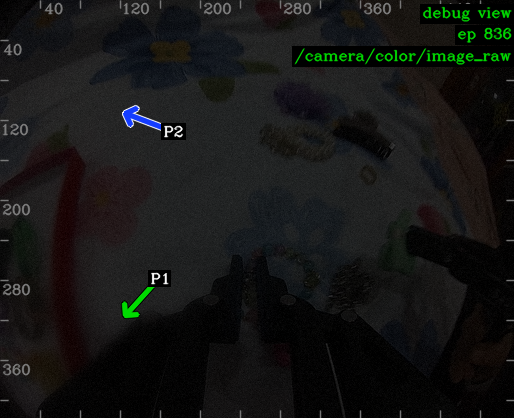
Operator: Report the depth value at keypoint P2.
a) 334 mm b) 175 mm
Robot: b)
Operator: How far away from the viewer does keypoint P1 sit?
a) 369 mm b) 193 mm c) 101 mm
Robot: c)
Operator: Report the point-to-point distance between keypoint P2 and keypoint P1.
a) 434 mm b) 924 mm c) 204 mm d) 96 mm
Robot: c)
